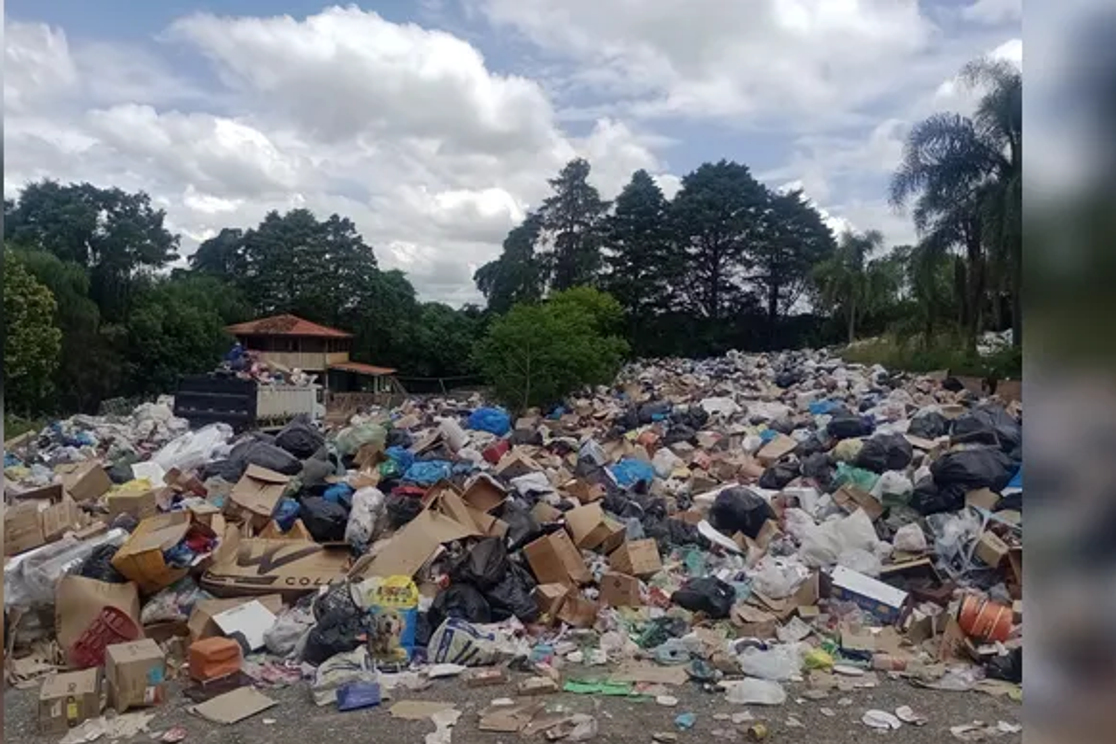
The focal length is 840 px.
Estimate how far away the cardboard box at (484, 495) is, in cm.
535.9
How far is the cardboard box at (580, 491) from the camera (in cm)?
605.1
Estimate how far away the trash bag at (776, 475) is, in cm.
671.9
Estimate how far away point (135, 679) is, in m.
3.312
